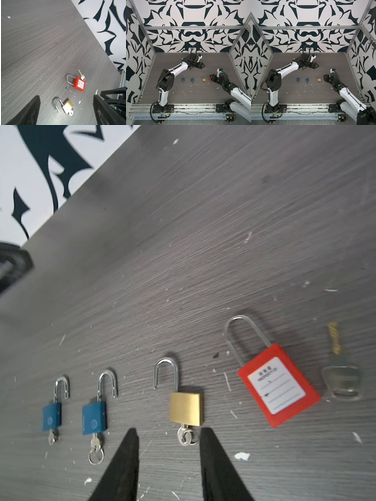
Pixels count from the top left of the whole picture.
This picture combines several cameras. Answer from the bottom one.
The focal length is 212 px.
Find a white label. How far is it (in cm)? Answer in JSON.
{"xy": [279, 391], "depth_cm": 15.6}
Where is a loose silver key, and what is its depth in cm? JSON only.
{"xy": [340, 378], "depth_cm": 15.1}
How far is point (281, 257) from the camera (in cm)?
19.7
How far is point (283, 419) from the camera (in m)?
0.15
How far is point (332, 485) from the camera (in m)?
0.14
